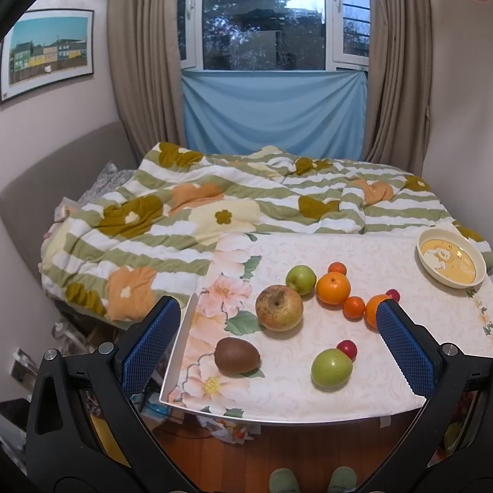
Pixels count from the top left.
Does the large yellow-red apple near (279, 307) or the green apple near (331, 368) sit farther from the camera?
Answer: the large yellow-red apple
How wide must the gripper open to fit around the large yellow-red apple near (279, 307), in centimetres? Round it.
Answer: 7 cm
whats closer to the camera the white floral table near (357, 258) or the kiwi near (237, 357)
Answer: the kiwi
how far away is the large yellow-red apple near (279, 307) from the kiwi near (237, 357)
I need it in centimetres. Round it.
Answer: 9 cm
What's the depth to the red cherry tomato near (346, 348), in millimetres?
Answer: 296 mm
